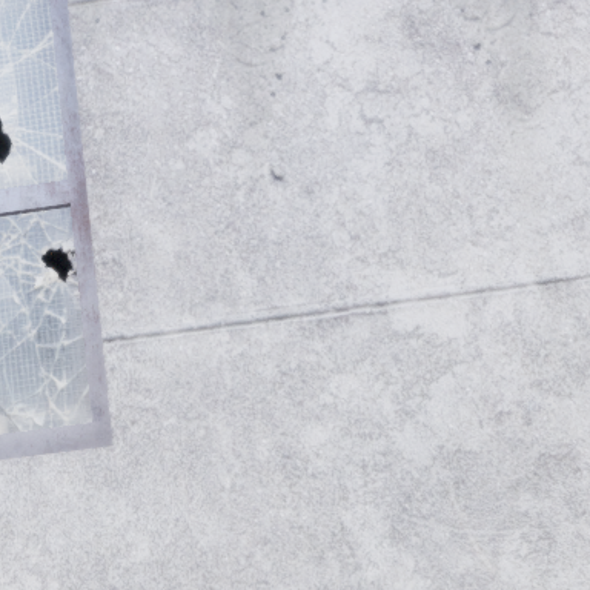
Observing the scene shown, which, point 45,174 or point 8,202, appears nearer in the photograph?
point 8,202

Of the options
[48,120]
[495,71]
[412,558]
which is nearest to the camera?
[412,558]

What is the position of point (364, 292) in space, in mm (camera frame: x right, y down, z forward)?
(268, 3, 1899)

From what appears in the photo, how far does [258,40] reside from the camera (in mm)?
2116

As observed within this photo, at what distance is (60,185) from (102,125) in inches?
11.7

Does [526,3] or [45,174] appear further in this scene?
[45,174]

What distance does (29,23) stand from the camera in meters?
3.49

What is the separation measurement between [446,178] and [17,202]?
1.73 metres

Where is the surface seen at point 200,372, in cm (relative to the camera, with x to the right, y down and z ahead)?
(-36, 31, 187)

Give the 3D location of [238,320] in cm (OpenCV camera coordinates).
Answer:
(-22, 11, 190)

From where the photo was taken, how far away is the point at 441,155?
199 cm

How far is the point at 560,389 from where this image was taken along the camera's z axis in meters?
1.80

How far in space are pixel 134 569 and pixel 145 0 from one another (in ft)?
7.36

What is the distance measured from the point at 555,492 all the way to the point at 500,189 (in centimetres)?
115

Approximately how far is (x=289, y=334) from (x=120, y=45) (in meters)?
1.35

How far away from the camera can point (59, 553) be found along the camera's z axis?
1.75 m

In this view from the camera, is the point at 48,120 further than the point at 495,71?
Yes

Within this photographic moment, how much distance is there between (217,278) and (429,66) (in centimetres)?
117

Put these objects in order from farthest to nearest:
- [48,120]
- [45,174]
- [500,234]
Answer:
[45,174], [48,120], [500,234]

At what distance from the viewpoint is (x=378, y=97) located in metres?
2.05

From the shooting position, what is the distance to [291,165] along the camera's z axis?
2.01 metres

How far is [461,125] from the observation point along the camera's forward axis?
2.01 metres

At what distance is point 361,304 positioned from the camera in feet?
6.20
